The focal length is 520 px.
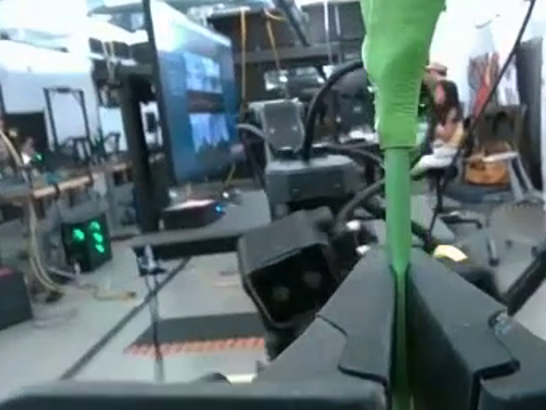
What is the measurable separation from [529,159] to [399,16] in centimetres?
443.3

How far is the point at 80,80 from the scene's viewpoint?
579.1cm

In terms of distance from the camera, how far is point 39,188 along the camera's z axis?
483.6 centimetres

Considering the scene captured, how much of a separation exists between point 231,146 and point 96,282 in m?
3.399

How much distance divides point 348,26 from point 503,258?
9.529 ft

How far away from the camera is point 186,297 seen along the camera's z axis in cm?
394.8

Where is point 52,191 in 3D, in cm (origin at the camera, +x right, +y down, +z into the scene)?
(-193.4, -12.6, 490.2)

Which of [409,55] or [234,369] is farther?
[234,369]

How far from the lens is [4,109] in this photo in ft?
17.914

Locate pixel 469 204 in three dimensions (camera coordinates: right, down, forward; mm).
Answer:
(1532, -5, 3870)

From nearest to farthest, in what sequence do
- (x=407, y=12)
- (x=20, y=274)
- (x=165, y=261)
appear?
(x=407, y=12) < (x=165, y=261) < (x=20, y=274)

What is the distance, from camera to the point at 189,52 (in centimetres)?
136.5

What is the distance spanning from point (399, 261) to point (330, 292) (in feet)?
0.635

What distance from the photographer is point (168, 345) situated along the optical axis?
3.161 m

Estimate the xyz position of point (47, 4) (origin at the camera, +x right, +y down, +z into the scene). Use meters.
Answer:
(-2.226, -2.012, 5.457)

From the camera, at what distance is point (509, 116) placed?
3.812 meters

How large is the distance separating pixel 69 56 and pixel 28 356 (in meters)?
3.489

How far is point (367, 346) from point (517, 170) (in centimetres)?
409.2

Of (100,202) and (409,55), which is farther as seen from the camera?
(100,202)

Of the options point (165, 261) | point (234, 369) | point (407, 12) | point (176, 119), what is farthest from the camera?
point (234, 369)

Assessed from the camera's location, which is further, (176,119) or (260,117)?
(176,119)

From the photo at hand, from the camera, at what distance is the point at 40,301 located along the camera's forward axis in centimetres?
430.5

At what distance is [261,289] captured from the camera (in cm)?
27.6
